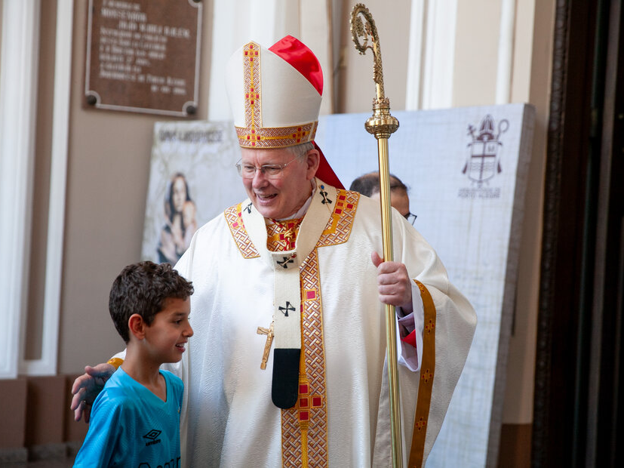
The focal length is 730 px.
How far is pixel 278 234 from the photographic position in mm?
2508

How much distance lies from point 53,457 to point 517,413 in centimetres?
284

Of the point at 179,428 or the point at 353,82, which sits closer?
the point at 179,428

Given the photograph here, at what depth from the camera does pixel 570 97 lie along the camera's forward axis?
350 centimetres

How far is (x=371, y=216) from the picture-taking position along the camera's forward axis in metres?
2.57

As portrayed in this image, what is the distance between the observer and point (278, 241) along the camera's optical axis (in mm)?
2503

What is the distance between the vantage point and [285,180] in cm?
239

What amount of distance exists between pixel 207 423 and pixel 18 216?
2.70 metres

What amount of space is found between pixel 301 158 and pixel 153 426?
977 mm

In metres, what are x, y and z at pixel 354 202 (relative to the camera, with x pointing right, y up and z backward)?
(0.15, 0.11, -2.60)

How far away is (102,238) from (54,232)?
32 centimetres

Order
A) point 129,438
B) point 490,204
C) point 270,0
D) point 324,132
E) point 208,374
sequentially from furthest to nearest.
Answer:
point 270,0, point 324,132, point 490,204, point 208,374, point 129,438

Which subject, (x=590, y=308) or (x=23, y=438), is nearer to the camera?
(x=590, y=308)

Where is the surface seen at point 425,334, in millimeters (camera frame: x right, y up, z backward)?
(356, -315, -2301)

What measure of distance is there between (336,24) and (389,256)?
321 centimetres

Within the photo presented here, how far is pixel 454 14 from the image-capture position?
3924mm

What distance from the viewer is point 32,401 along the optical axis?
180 inches

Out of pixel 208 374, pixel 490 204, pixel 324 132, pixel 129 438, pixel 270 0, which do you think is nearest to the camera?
pixel 129 438

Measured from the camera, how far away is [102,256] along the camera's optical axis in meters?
4.90

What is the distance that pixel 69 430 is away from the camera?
4.64 metres

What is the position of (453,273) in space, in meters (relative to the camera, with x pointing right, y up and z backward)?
(0.67, -0.19, -3.46)

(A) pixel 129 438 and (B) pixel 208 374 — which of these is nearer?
(A) pixel 129 438

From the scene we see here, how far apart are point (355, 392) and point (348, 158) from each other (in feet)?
6.08
